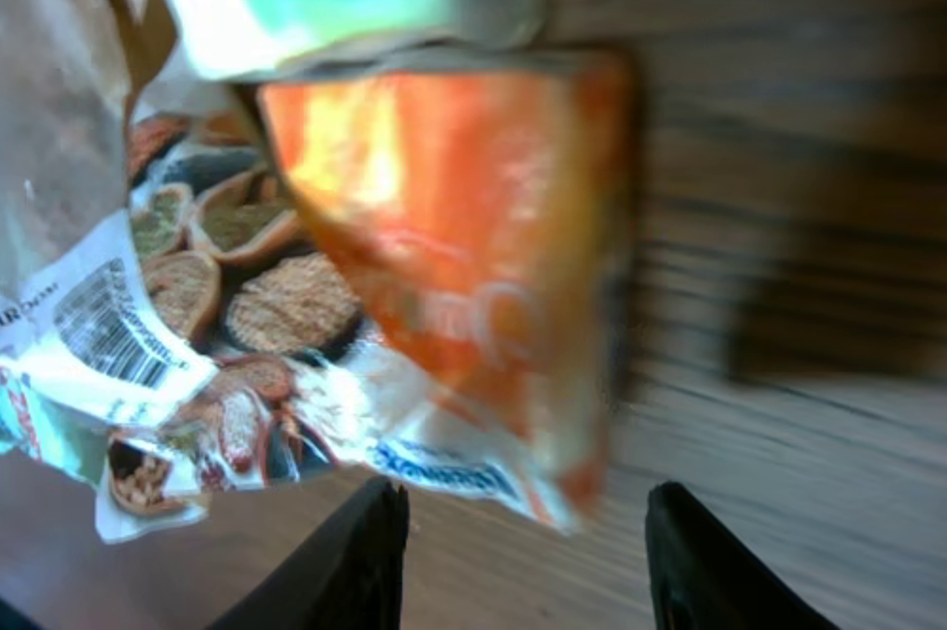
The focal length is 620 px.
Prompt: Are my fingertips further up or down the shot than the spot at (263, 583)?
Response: The fingertips are further up in the shot.

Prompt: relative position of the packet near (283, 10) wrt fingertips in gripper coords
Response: 32 millimeters left, 71 millimeters up and 11 millimeters forward in the hand's frame.

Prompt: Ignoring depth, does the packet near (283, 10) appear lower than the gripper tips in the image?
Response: No.

